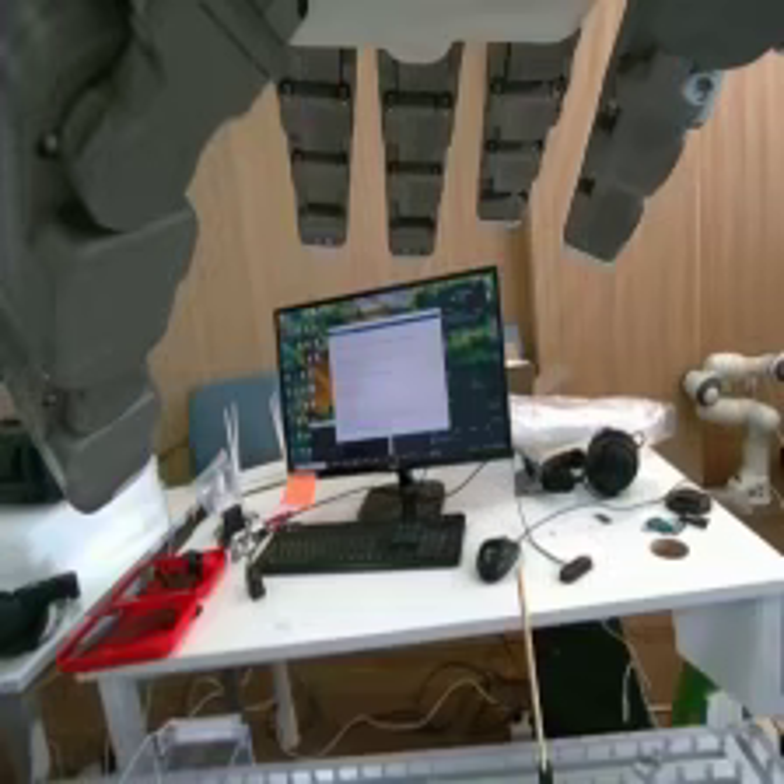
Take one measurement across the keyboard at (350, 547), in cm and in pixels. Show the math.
Real size ≈ 42.9 cm
Edge pixels: (263, 552), (459, 541)
Apparent size = √((459 - 263)² + (552 - 541)²) = 196 px
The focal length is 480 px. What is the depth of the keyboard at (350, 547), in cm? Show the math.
Depth = focal length × real size / apparent size = 480 × 42.9 / 196 = 105.1 cm
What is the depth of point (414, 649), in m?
2.051
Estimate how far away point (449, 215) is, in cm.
267.5
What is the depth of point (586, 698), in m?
1.027
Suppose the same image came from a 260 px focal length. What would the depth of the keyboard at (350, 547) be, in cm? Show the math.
Depth = focal length × real size / apparent size = 260 × 42.9 / 196 = 56.9 cm
